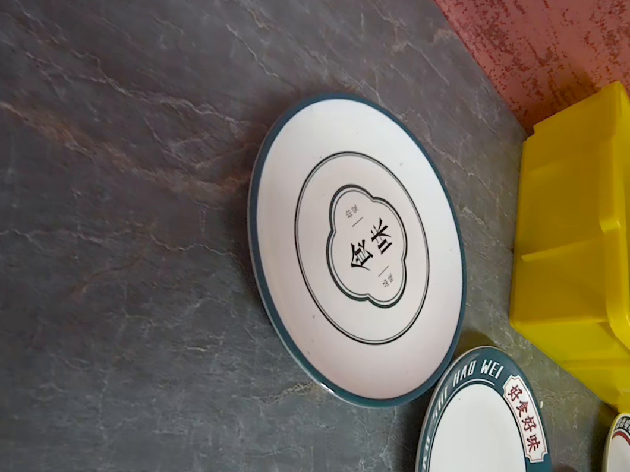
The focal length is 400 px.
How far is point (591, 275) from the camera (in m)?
0.327
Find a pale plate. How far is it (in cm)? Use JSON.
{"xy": [352, 222], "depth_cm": 25.7}
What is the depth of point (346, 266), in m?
0.247
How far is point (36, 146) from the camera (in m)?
0.156
